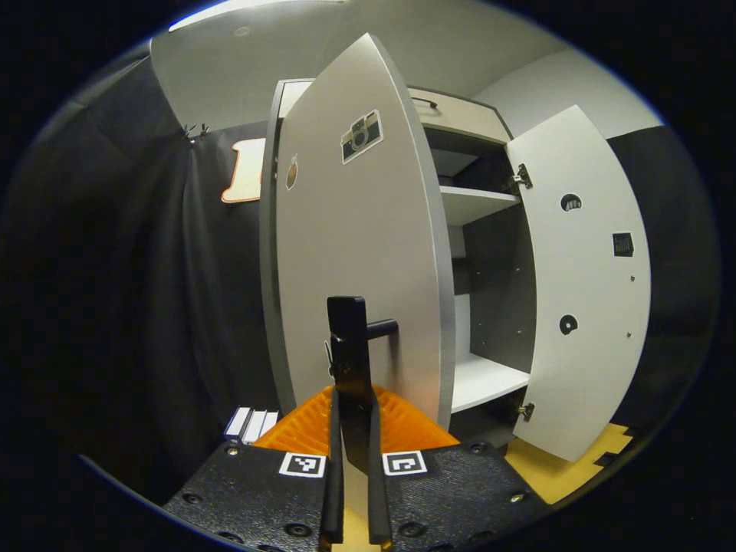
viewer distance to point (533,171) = 14.2 in.
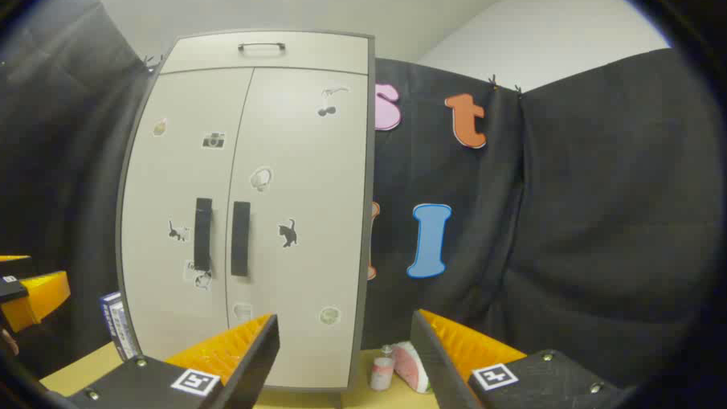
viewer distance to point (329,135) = 19.0 in.
